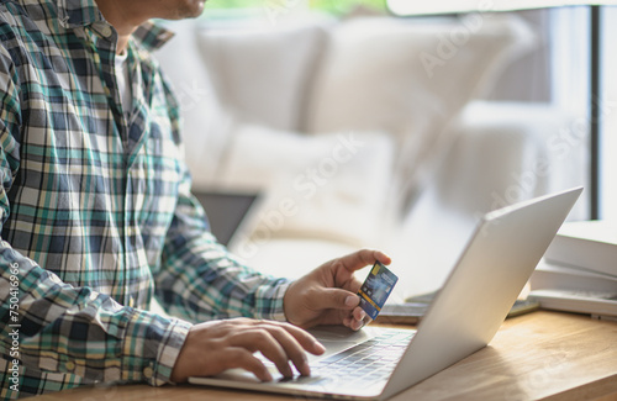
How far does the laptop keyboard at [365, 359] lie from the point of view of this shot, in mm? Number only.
1385
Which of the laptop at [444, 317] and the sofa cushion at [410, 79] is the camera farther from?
sofa cushion
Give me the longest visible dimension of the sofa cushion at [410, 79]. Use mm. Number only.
537
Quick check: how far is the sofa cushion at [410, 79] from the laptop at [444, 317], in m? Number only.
1.71
